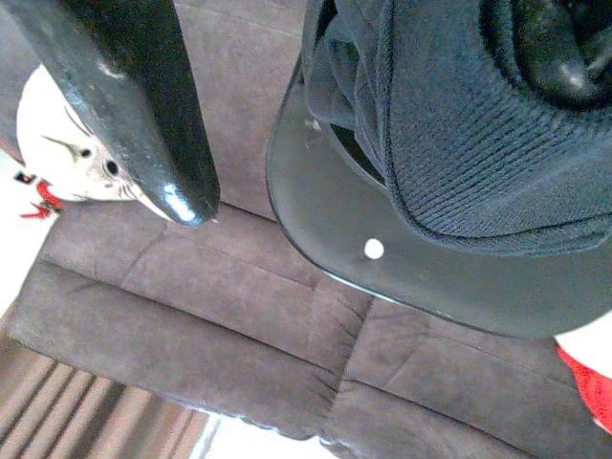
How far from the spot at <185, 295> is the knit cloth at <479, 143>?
31.5 in

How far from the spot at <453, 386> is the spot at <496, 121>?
32.3 in

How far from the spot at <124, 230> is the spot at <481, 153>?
33.1 in

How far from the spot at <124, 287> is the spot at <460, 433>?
29.0 in

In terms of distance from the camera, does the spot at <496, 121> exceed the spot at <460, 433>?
No

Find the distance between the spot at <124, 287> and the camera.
31.7 in

